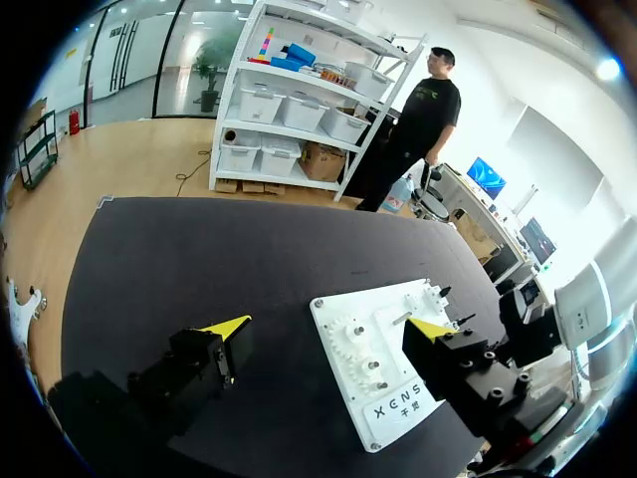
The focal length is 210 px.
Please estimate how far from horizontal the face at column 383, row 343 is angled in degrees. 9
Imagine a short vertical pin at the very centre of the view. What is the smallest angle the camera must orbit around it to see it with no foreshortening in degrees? 41
